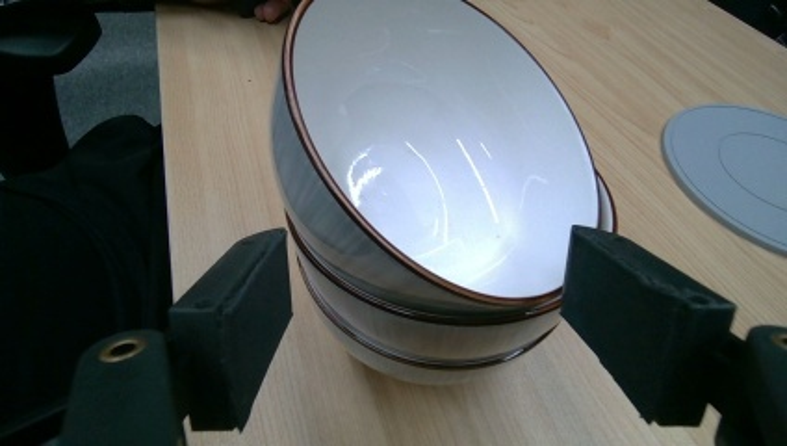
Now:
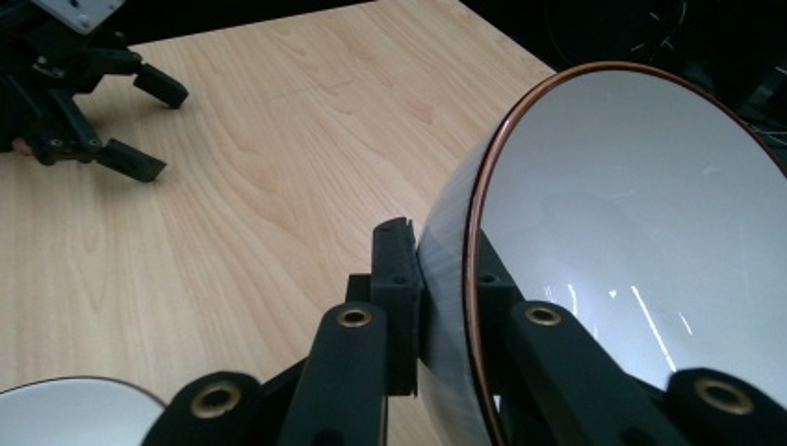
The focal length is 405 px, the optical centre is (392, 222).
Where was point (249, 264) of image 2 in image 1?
hidden
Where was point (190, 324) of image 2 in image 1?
hidden
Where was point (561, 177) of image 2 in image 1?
out of view
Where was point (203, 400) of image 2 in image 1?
on the gripper
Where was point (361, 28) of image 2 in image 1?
out of view
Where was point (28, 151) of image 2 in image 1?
[267, 17]
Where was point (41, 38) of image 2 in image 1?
moved
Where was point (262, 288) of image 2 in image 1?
hidden
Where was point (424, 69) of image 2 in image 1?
out of view
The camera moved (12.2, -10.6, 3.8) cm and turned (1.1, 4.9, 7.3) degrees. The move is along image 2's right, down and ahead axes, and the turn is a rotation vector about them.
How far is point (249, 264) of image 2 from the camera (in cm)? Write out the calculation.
In image 1: hidden, so can't triangulate
Depth by eye ≈ 27.7 cm
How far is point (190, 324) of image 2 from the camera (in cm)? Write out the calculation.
In image 1: hidden, so can't triangulate
Depth by eye ≈ 24.8 cm
